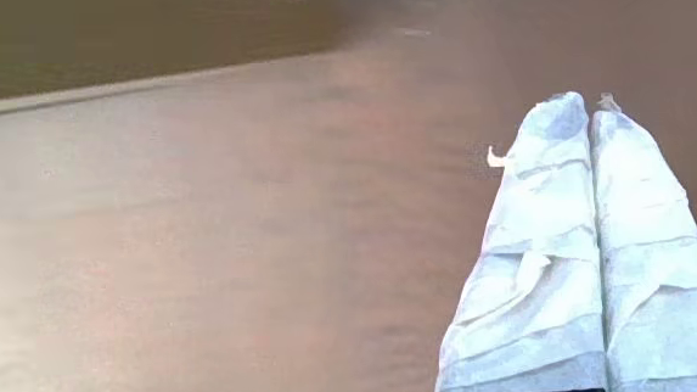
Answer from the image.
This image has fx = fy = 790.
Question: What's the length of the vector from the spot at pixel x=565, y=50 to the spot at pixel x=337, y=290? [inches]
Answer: 10.4 in

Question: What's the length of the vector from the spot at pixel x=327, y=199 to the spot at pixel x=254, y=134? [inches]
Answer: 3.0 in

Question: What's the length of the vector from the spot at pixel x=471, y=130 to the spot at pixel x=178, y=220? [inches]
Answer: 9.6 in

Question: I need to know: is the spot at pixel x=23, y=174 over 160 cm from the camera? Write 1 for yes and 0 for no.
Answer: 0

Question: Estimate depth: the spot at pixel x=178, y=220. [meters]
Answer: 0.666 m

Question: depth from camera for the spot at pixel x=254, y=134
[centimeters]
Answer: 64.1 cm

